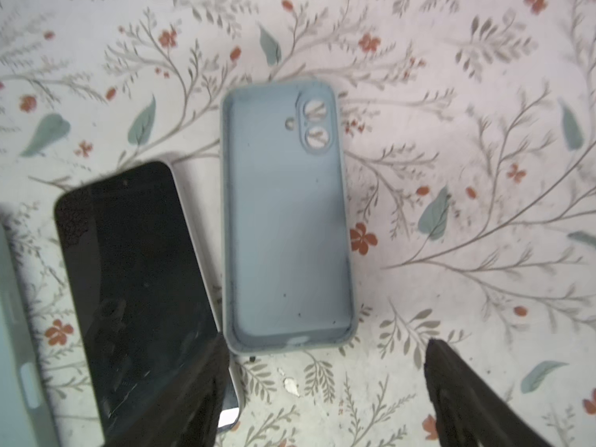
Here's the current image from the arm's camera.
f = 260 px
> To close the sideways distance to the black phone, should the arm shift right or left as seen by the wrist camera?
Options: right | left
left
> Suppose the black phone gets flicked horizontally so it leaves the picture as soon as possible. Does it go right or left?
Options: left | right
left
